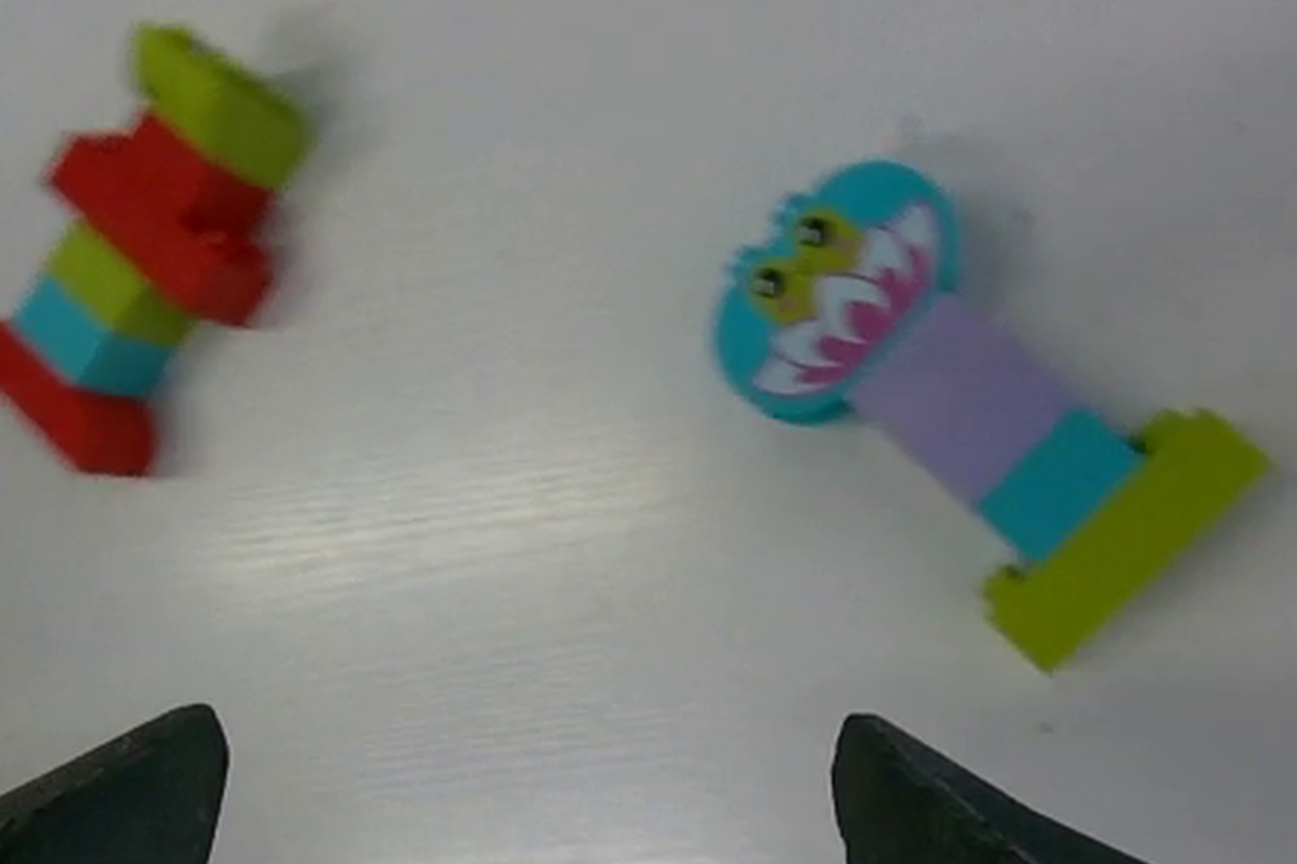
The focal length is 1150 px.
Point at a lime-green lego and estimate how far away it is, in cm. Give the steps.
Pixel: (1048, 606)
Opposite edges: (1012, 639), (1230, 425)
Size in pixels = √((1230 − 1012)² + (639 − 425)²) = 305 px
Actual size ≈ 6.3 cm
Depth = focal length × actual size ÷ size in pixels = 1150 × 6.3 ÷ 305 = 23.8 cm
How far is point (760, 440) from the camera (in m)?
0.30
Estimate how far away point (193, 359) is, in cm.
35.0
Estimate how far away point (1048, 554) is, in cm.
24.8
